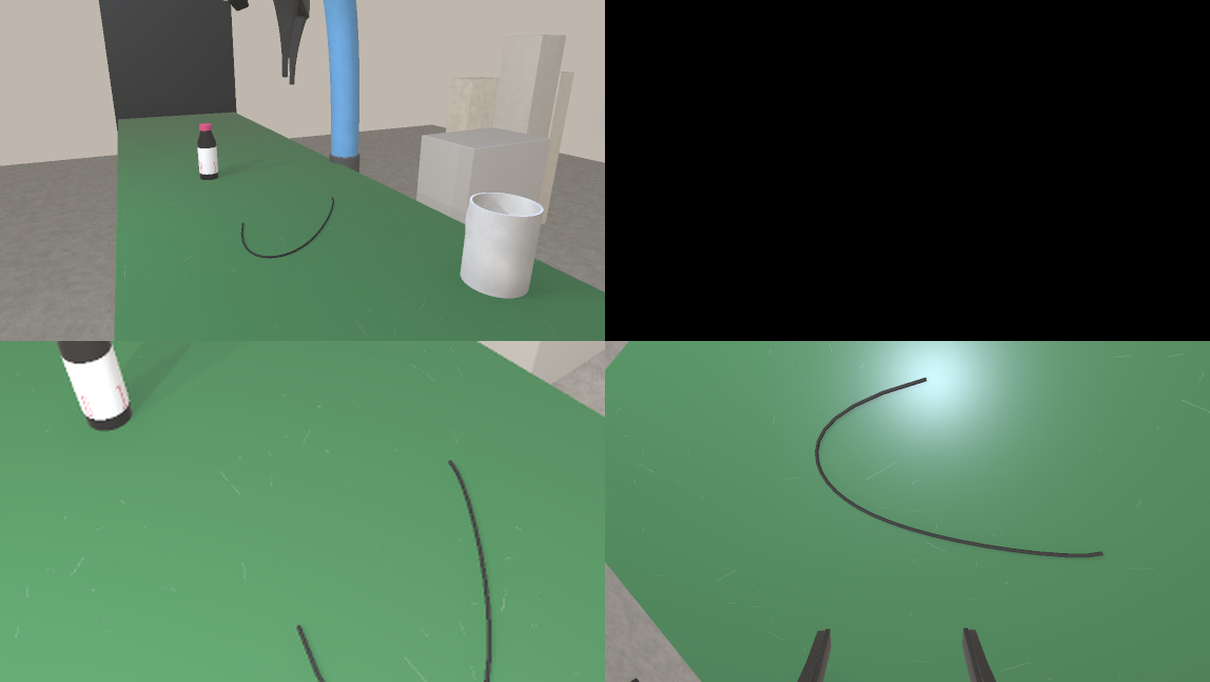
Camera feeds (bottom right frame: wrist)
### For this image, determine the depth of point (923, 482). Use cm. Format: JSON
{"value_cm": 40.7}

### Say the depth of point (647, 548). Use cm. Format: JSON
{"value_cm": 53.6}

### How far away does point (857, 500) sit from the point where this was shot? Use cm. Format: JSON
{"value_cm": 43.3}

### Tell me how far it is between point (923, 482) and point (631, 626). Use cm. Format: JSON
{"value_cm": 203.7}

